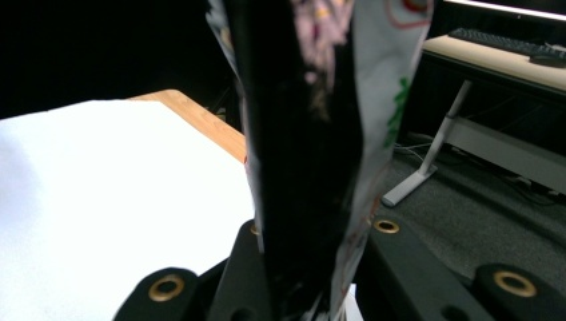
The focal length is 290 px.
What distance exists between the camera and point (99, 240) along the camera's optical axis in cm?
33.1

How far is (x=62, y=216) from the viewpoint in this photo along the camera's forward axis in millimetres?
351

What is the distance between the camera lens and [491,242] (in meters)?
1.283

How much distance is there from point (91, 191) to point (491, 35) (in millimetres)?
1438

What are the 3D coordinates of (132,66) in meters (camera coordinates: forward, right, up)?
(1.139, -0.591, 0.371)

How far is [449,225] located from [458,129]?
0.465m

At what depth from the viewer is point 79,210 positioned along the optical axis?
1.186 ft

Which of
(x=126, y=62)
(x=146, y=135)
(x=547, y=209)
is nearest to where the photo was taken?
(x=146, y=135)

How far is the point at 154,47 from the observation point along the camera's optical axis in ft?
3.893

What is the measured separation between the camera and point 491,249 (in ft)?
4.103

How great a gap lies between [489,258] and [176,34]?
1.638 m

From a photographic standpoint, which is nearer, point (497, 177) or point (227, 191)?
point (227, 191)

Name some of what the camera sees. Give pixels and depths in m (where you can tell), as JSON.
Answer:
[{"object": "packet", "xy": [314, 134]}, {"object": "white sheet", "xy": [100, 201], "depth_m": 0.377}]

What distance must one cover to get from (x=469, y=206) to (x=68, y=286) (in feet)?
5.433

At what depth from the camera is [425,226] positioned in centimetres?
131.9

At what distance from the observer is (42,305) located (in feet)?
0.884

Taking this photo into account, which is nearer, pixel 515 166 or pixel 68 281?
pixel 68 281

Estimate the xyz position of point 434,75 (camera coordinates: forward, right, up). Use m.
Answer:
(1.601, 0.843, 0.469)
